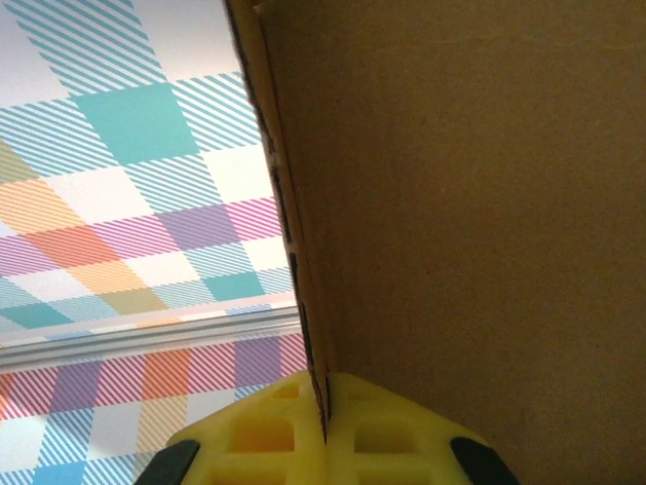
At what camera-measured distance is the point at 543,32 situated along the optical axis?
0.125m

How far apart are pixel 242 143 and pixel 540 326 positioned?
341mm

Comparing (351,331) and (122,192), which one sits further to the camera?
(122,192)

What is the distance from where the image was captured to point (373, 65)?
0.121 metres

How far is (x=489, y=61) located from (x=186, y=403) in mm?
751

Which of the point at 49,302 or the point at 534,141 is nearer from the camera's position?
the point at 534,141

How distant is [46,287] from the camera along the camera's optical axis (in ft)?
2.005

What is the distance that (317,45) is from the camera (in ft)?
0.388

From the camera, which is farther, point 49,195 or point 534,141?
point 49,195

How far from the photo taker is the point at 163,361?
766 millimetres

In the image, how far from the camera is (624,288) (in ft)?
0.525

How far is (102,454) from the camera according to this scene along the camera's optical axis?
0.685 metres

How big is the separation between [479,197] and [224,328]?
2.297 feet

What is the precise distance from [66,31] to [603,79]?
1.171 ft

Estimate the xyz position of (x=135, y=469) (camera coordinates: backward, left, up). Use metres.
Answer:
(-0.669, 0.317, -0.382)

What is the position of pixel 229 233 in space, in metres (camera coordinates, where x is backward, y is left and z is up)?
(-0.553, 0.128, 0.012)

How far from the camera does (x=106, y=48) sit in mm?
322
